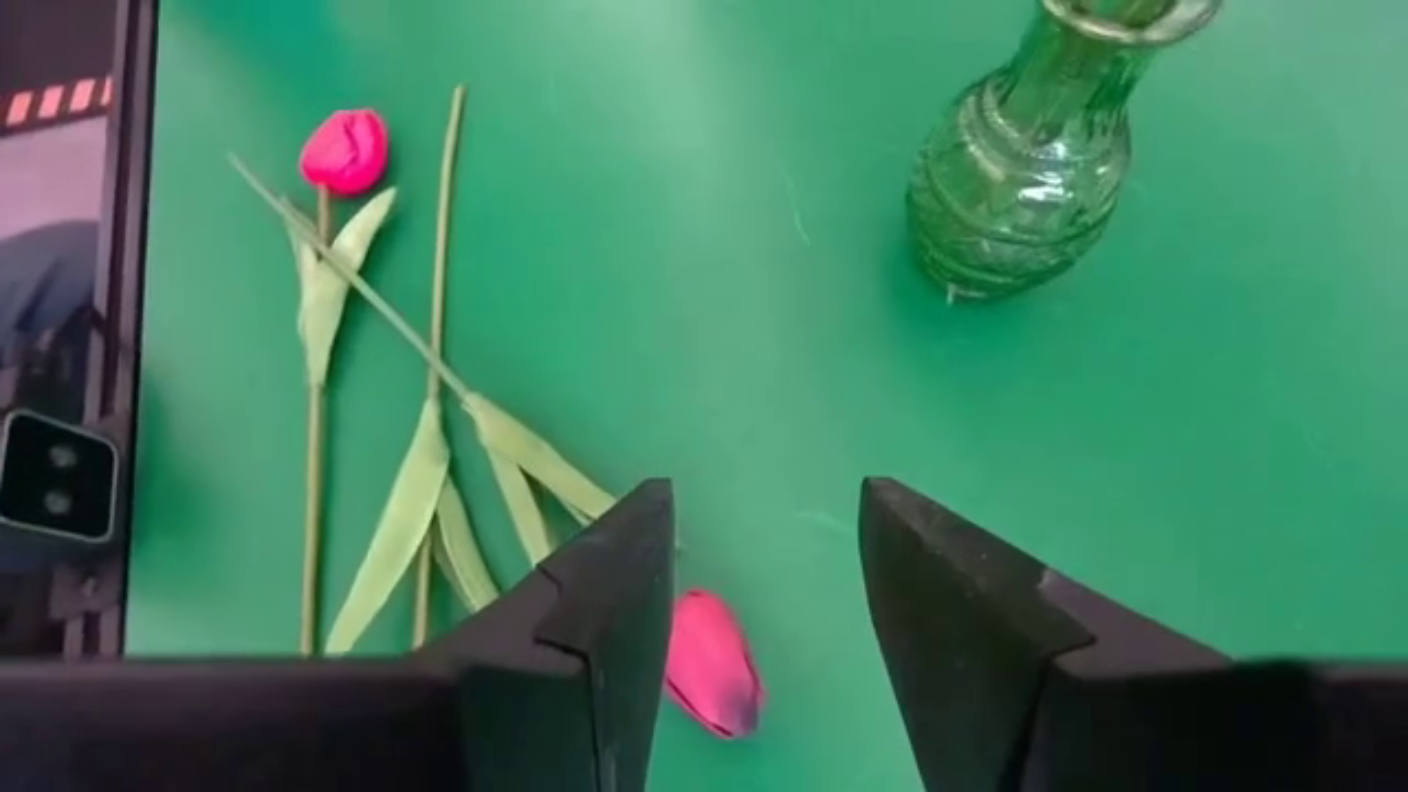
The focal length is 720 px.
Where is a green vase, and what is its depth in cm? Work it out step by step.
Pixel: (1024, 155)
Opposite edges: (968, 89), (1124, 169)
Apparent size = √((1124 - 968)² + (169 - 89)²) = 175 px
Actual size ≈ 6.0 cm
Depth = focal length · actual size / apparent size = 720 · 6.0 / 175 = 24.7 cm
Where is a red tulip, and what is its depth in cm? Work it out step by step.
Pixel: (711, 674)
Opposite edges: (681, 596), (732, 737)
Apparent size = √((732 - 681)² + (737 - 596)²) = 150 px
Actual size ≈ 4.5 cm
Depth = focal length · actual size / apparent size = 720 · 4.5 / 150 = 21.6 cm
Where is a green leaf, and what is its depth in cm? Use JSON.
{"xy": [412, 502], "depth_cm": 26.5}
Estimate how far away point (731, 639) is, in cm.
23.1
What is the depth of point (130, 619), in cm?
26.6
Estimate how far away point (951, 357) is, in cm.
29.5
